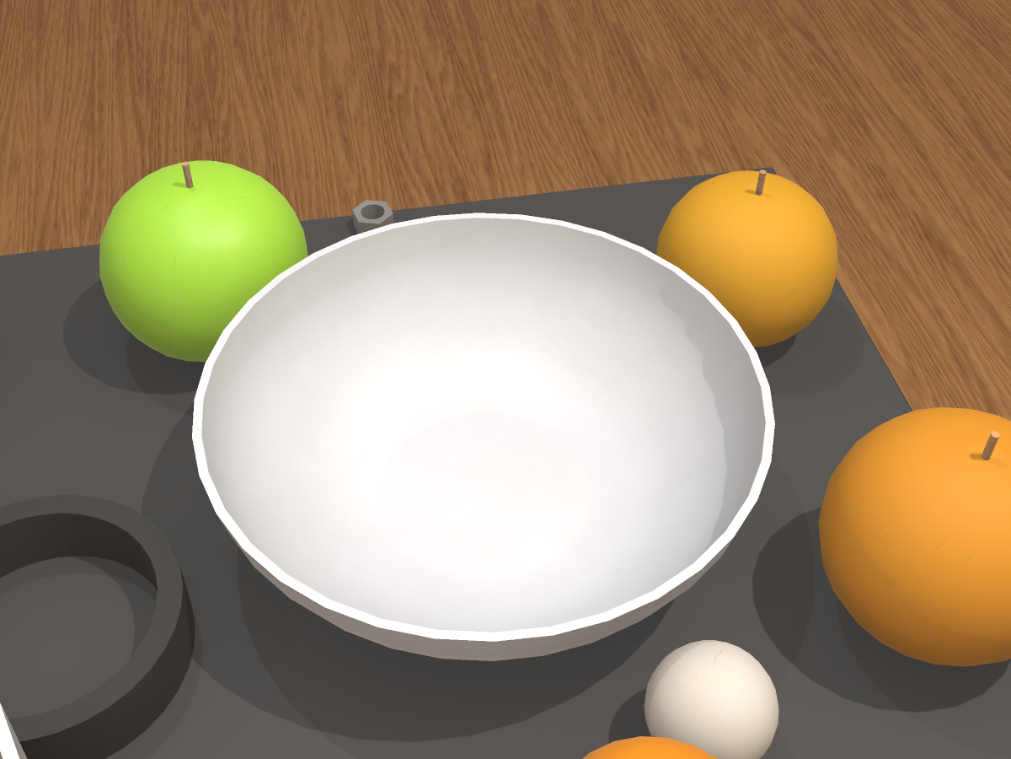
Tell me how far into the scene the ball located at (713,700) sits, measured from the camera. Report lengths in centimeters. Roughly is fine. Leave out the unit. 36
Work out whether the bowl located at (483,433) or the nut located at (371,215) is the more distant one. nut
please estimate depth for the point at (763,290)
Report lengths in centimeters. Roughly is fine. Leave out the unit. 47
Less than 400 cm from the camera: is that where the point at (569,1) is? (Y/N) Y.
